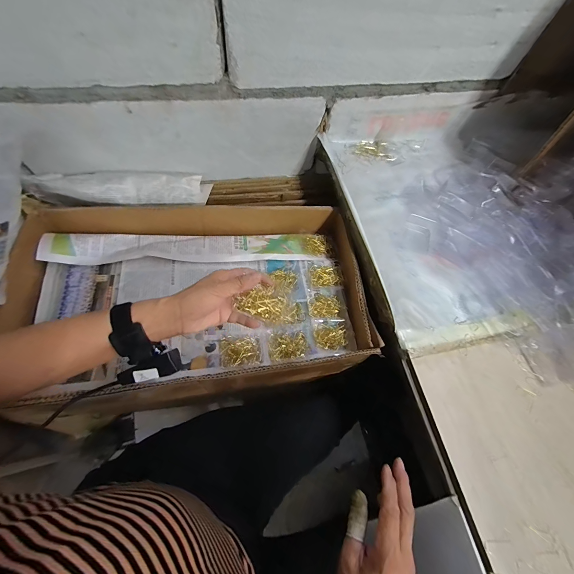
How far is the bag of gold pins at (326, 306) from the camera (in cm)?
53.1
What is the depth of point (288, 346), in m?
0.483
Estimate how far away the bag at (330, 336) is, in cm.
50.1
